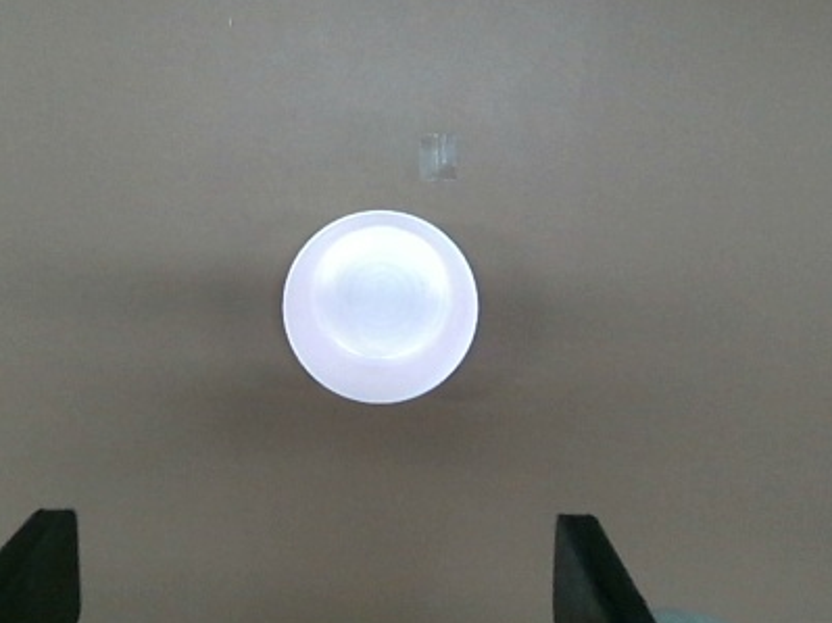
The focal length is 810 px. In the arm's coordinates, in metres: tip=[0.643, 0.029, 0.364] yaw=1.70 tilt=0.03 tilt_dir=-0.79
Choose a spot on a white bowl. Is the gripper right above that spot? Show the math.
White bowl: pixel (380, 286)
Spot straight below the gripper: (368, 259)
Offset right in the image ≈ 0.008 m
Offset up in the image ≈ -0.018 m
Image right, in the arm's axes = (cos(yaw), sin(yaw)) = (cos(1.70), sin(1.70)) = (-0.129, 0.992)
Image up, in the arm's axes = (-sin(yaw), cos(yaw)) = (-0.992, -0.129)
Move = offset right * image right + offset up * image up = 0.008 * (-0.129, 0.992) + (-0.018) * (-0.992, -0.129) = (0.017, 0.010) m
Goal = tip + move = (0.643, 0.029) + (0.017, 0.010) = (0.660, 0.039) m
Length of the move = sqrt(0.017^2 + 0.010^2) = 0.01972 m
Lined up (within 0.02 m)? 0.01972 < 0.02, so yes
